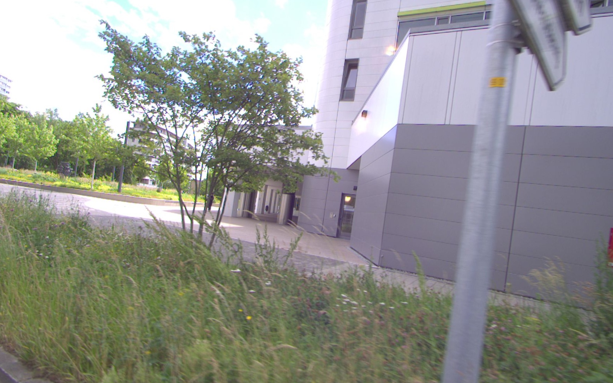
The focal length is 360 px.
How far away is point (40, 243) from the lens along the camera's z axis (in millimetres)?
4241

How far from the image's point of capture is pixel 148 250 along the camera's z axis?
5.86 m

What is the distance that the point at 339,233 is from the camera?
1925 cm

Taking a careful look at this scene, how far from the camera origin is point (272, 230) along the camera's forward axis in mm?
18457

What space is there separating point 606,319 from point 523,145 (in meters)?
5.43

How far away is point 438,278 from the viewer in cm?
839

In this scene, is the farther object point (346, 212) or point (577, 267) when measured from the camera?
point (346, 212)

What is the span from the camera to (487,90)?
1.78m

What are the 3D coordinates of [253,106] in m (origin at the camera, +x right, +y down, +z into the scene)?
(-0.82, -1.28, 5.79)

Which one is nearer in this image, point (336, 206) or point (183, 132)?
point (183, 132)

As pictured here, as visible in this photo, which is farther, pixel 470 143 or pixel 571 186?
pixel 470 143

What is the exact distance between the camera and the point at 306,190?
822 inches

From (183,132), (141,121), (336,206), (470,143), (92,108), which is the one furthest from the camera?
(92,108)

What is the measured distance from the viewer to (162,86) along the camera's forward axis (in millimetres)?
5046

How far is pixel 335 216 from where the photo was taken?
63.2 ft

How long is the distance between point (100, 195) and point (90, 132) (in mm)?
4441

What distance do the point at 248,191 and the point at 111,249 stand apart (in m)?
2.47

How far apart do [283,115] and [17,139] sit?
45.2 metres

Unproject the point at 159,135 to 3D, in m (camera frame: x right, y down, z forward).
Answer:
(-2.38, -0.86, 5.99)

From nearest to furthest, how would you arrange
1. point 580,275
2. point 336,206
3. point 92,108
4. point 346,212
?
point 580,275
point 336,206
point 346,212
point 92,108

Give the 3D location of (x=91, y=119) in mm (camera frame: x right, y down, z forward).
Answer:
(-15123, -4842, 26101)

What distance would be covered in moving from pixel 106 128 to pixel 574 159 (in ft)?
94.8

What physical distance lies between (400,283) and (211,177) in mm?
4496
